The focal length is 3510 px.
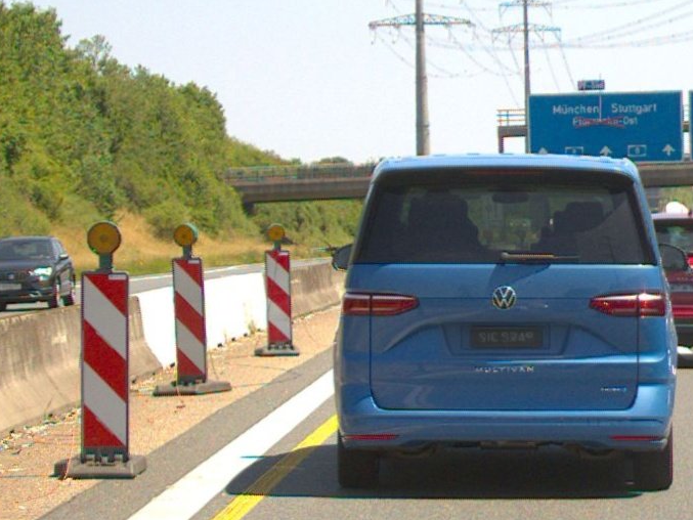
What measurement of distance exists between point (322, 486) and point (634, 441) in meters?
2.56

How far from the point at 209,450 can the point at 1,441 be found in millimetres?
1337

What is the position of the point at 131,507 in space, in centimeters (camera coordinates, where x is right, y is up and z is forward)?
(-112, -128, 1839)

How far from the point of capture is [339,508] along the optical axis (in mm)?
18571

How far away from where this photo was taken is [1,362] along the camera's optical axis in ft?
80.4

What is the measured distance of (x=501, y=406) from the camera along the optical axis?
61.6ft

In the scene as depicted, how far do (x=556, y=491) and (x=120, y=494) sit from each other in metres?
2.39

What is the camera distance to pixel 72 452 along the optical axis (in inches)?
900

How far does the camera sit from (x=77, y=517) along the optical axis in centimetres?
1789

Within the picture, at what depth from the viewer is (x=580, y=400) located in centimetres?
1873

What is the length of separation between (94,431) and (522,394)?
23.8ft

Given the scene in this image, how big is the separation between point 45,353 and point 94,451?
146 inches

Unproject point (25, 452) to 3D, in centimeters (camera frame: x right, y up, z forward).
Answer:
(-208, -125, 2298)

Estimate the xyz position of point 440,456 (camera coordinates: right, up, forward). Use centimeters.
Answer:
(52, -108, 1941)

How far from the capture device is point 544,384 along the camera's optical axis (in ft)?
61.5

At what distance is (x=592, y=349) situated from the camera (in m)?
18.8

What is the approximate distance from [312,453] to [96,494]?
367cm

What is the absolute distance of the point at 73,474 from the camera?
68.8 ft
